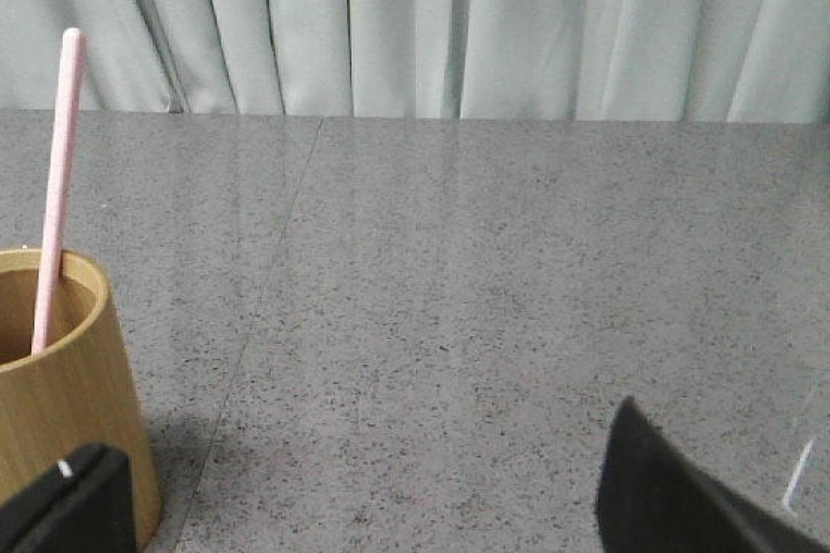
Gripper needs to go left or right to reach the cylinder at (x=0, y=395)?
left
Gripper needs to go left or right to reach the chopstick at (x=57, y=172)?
left
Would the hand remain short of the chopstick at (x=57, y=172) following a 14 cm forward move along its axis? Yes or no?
Yes
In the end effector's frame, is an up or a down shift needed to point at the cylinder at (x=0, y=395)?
down
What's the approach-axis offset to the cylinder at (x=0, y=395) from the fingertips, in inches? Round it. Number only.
5
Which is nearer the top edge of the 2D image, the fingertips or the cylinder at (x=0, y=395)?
The cylinder at (x=0, y=395)
